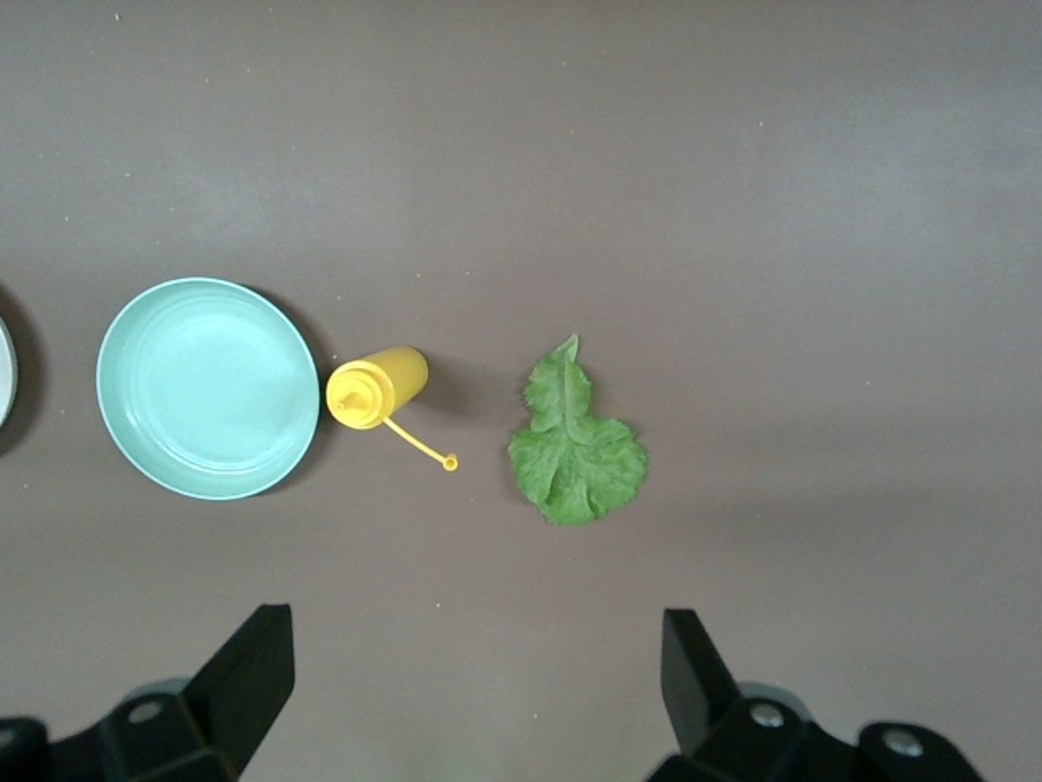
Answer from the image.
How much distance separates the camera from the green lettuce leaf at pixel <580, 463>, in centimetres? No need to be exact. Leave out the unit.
57
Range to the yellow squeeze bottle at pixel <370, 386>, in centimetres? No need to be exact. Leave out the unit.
42
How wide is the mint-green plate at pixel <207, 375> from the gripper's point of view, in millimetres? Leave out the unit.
198
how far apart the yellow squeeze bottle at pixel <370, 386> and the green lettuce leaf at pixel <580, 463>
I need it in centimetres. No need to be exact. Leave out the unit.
22
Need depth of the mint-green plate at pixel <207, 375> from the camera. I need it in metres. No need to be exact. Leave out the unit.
0.57
